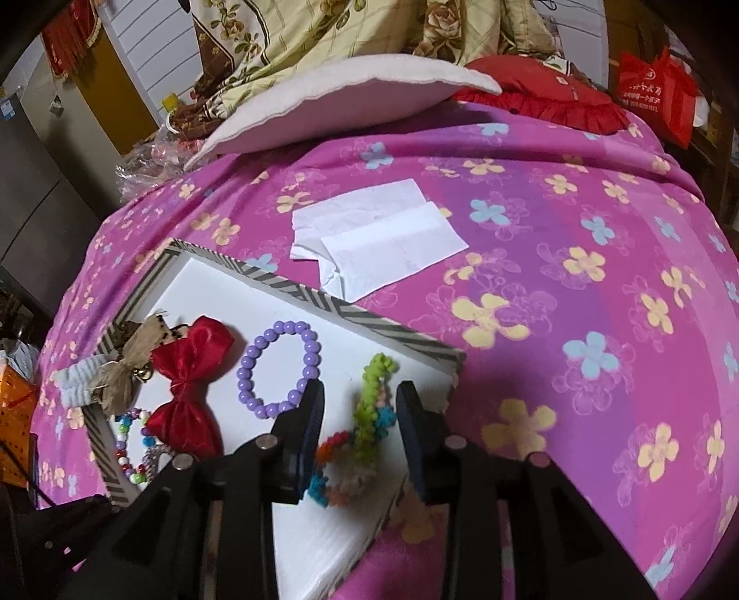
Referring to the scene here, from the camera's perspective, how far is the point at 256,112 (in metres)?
0.286

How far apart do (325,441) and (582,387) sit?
6.31 inches

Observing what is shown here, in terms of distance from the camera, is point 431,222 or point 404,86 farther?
point 404,86

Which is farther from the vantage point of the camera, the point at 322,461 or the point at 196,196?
the point at 196,196

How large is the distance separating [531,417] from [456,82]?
33.4 cm

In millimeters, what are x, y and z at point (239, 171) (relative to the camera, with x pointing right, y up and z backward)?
(-194, 240, -394)

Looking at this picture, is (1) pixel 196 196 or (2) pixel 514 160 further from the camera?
(1) pixel 196 196

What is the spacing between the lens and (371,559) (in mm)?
112

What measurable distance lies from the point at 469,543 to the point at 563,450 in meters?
0.122

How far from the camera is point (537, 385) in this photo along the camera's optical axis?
14.0 cm

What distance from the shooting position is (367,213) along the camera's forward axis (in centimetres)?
25.4

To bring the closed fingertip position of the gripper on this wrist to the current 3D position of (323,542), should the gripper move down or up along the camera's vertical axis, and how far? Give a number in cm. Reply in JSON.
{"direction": "down", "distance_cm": 9.2}

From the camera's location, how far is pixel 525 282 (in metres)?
0.177

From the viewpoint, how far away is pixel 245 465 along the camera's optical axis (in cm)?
6.6

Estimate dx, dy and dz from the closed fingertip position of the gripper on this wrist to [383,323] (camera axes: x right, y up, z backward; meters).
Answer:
(0.013, 0.032, -0.022)

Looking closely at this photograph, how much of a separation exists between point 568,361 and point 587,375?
1.7 cm

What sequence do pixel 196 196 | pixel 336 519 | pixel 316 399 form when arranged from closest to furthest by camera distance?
1. pixel 316 399
2. pixel 336 519
3. pixel 196 196

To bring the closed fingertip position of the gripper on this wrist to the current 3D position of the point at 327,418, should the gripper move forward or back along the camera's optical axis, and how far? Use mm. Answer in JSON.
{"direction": "forward", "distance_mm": 33}

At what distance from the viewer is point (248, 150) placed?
1.155 ft

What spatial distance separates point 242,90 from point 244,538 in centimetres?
85.0

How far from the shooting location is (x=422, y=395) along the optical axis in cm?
15.5

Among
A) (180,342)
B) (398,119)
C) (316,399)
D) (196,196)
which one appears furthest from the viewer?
(196,196)

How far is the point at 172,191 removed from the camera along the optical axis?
51.7cm

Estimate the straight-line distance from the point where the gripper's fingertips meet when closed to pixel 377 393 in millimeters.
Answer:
22

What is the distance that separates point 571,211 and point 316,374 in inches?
10.61

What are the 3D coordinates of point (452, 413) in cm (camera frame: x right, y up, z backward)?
(5.5, -5.5, -14.8)

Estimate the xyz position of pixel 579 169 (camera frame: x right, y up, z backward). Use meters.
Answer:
(0.271, 0.178, -0.228)
